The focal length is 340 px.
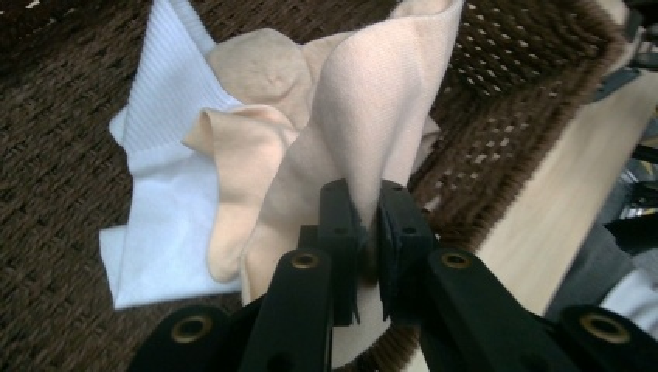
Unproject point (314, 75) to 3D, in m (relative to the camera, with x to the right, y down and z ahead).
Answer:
(-0.010, -0.076, 0.230)

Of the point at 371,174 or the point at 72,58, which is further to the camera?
the point at 72,58

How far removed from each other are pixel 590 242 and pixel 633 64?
22.2 cm

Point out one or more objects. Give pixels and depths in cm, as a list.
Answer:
- beige cloth (365, 117): 9.0 cm
- white cloth (159, 225): 20.3 cm
- basket (55, 256): 19.5 cm

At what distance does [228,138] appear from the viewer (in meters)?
0.180

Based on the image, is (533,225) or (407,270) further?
(533,225)

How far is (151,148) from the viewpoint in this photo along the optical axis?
19.8 centimetres

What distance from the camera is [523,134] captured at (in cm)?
19.4

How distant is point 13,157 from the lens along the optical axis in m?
0.194

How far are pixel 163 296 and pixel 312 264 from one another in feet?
0.550

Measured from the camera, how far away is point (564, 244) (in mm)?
322

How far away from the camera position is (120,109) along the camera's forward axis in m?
0.214

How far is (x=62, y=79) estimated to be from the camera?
20.6cm

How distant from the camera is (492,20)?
0.766 ft

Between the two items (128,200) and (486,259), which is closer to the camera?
(128,200)

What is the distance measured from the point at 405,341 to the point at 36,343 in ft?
0.665

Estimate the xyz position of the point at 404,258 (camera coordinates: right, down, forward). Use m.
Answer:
(0.017, 0.016, 0.075)

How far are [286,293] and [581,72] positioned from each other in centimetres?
22.5
